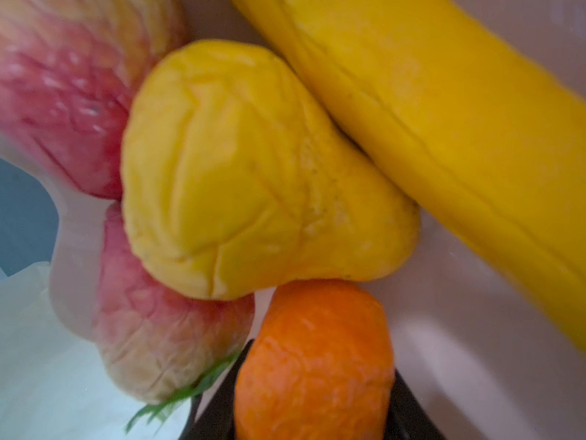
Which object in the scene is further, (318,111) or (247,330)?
(247,330)

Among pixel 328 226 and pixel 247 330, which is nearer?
pixel 328 226

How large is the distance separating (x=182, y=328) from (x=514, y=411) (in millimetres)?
98

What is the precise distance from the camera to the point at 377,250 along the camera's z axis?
2.33 inches

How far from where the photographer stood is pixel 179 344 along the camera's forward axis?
7.5 cm

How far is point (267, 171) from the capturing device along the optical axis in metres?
0.049

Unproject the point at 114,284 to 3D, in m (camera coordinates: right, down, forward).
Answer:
(-0.052, 0.018, 0.076)

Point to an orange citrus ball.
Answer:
(314, 362)

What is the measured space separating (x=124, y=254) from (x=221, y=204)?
0.048 m

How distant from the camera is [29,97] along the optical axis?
0.056m

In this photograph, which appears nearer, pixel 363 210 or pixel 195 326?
pixel 363 210

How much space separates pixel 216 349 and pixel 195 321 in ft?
0.041

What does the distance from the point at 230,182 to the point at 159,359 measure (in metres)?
0.057

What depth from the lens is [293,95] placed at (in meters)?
0.051

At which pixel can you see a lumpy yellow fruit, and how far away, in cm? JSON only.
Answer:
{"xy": [253, 171], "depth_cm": 4.9}

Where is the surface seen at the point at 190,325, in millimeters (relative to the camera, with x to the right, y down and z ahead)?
(-30, 29, 75)

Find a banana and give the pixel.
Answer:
[482, 133]

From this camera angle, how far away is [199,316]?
7.6 centimetres

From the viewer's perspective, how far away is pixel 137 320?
0.073 meters

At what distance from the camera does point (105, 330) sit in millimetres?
76
